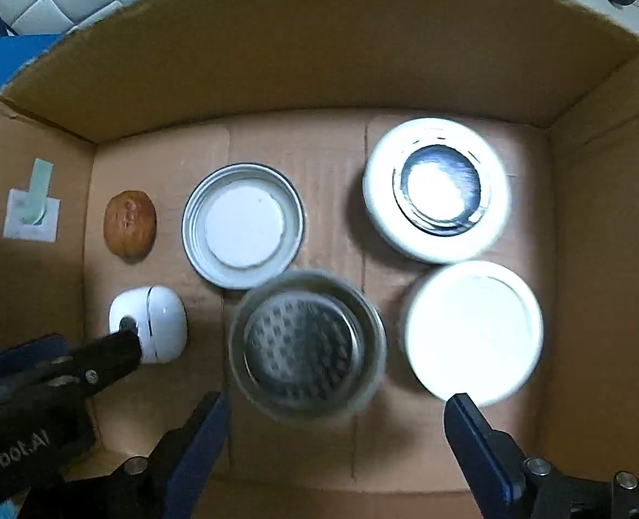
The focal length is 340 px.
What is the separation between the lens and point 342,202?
0.17 m

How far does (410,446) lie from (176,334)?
0.470 feet

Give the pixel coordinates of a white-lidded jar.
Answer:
[473,333]

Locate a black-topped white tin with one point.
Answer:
(437,189)

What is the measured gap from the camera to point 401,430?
166 mm

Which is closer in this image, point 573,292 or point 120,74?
point 120,74

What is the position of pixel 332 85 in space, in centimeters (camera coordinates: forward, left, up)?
(16.0, -0.6, 9.2)

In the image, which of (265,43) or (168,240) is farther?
(168,240)

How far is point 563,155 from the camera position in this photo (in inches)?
6.16

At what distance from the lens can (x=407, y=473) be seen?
164 millimetres

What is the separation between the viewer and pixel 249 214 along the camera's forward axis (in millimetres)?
158

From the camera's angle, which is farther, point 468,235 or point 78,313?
point 78,313

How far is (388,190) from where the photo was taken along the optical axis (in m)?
0.14

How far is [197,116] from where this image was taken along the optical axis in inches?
7.30

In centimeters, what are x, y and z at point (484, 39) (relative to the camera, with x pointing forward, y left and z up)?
(11.0, -6.7, 9.8)

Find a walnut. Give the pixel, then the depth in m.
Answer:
(130, 224), 0.158 m

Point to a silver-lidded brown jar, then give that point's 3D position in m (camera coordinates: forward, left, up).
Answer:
(307,346), at (0.127, 0.005, -0.033)

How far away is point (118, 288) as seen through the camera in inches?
7.46

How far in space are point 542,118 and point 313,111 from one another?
13.5cm

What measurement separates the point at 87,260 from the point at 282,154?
144 mm

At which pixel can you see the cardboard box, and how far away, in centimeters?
(312, 46), 13.1 centimeters

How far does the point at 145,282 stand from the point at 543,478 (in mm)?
212
